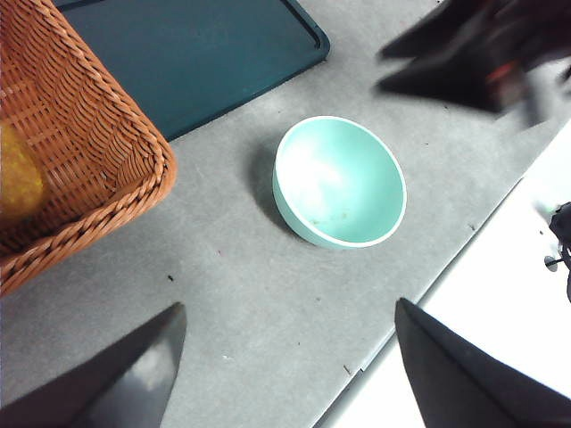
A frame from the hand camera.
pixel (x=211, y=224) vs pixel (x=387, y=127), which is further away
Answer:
Probably pixel (x=387, y=127).
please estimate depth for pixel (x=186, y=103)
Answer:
Around 14.4 inches.
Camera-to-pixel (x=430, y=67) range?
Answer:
It's about 10.9 inches away.
